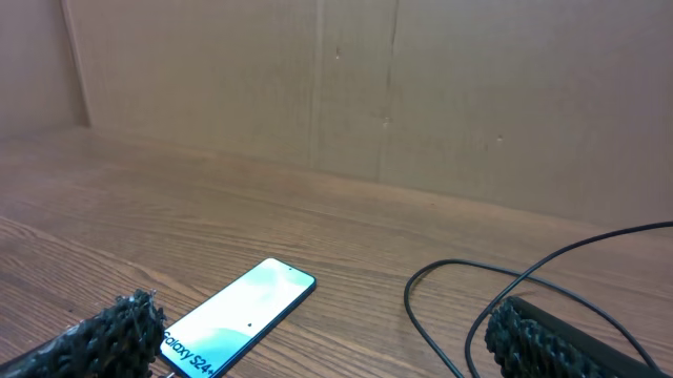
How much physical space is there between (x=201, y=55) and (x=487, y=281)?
0.682m

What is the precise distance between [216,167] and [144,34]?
357 millimetres

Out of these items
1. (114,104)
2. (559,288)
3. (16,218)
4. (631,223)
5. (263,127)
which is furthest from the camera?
(114,104)

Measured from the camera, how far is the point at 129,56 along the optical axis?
79.3 centimetres

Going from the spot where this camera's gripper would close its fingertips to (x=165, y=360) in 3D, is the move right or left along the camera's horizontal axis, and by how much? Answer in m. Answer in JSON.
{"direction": "left", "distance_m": 0.141}

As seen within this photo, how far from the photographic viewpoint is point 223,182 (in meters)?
0.635

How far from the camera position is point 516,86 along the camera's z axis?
0.522m

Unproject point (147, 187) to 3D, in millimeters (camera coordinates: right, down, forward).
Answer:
(-328, 0, 599)

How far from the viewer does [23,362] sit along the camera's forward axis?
0.188ft

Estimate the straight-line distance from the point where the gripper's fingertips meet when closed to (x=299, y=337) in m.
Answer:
0.248

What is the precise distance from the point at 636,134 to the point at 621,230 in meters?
0.148

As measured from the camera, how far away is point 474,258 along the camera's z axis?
17.41 inches

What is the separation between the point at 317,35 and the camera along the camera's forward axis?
61.2 centimetres

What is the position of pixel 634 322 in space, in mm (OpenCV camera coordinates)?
(310, 140, 349)

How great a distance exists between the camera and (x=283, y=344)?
309 mm

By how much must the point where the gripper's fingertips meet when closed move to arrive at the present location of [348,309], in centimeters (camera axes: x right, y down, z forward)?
(1.6, 9.1, 25.7)

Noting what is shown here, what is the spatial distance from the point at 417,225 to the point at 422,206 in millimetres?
68

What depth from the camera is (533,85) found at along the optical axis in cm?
51.3

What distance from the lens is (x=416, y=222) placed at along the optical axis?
1.717 ft

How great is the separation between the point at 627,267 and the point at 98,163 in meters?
0.913

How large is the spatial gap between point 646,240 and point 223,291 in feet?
1.937

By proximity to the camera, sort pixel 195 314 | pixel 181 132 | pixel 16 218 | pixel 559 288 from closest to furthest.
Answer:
pixel 195 314
pixel 559 288
pixel 16 218
pixel 181 132

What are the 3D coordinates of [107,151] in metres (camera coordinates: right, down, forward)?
(-0.510, -0.081, 0.764)

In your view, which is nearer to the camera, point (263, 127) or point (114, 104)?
point (263, 127)

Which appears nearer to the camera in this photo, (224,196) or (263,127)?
(224,196)

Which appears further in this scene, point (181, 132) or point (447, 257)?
point (181, 132)

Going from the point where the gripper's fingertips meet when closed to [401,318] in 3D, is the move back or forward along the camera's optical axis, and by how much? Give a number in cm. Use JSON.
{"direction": "forward", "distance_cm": 24.8}
